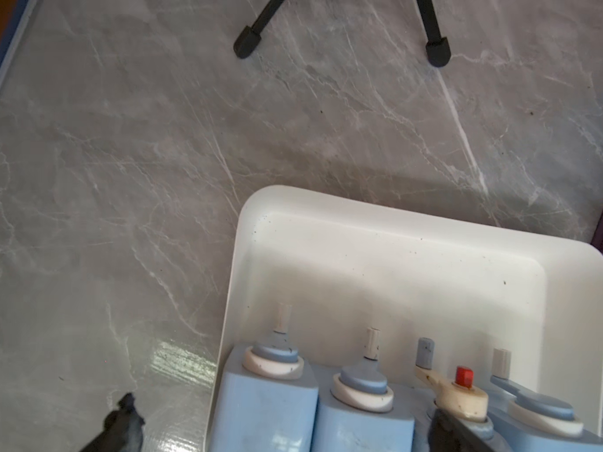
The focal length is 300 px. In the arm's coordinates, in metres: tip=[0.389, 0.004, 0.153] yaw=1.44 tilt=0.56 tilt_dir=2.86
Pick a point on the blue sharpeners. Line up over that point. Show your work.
Blue sharpeners: at (263, 433)
Spot straight below the gripper: (278, 371)
Offset right in the image ≈ -0.007 m
Offset up in the image ≈ -0.028 m
Image right, in the arm's axes = (cos(yaw), sin(yaw)) = (cos(1.44), sin(1.44)) = (0.130, 0.991)
Image up, in the arm's axes = (-sin(yaw), cos(yaw)) = (-0.991, 0.130)
Move = offset right × image right + offset up × image up = -0.007 × (0.130, 0.991) + (-0.028) × (-0.991, 0.130) = (0.027, -0.011) m
New position = tip + move = (0.389, 0.004) + (0.027, -0.011) = (0.416, -0.007) m
Distance to move = √(0.027² + (-0.011)²) = 0.029 m
Lined up before the move (within 0.02 m)? 0.029 ≥ 0.02, so no
